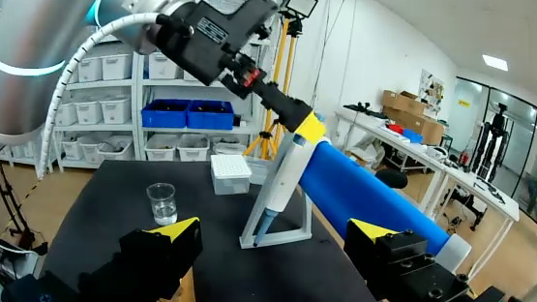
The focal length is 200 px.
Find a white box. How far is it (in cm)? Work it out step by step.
Position in the image: (230, 172)
Endpoints: (212, 175), (251, 175)
Apparent size = 251 - 212 = 39 px
Physical size: about 10.7 cm
Depth = focal length * physical size / apparent size = 200 * 10.7 / 39 = 54.9 cm
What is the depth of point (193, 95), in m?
2.10
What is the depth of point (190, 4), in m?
0.15
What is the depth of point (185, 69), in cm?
16.9
